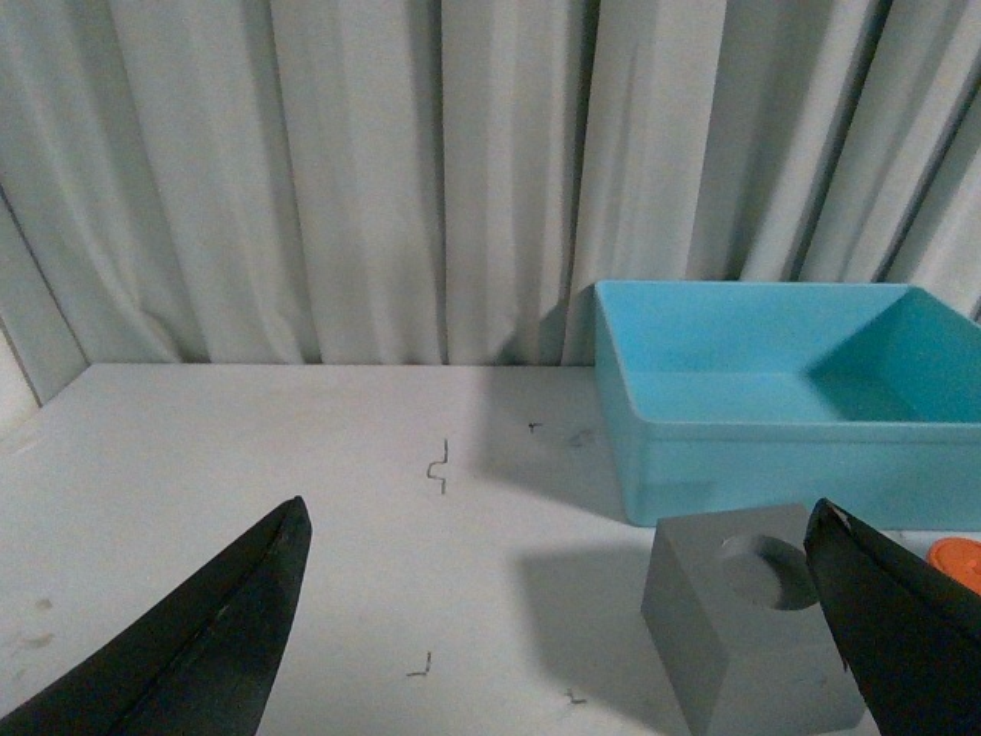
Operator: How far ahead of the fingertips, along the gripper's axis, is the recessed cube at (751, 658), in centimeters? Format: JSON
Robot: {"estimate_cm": 9.7}
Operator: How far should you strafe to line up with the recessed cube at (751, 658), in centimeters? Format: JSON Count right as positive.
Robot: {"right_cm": 11.0}
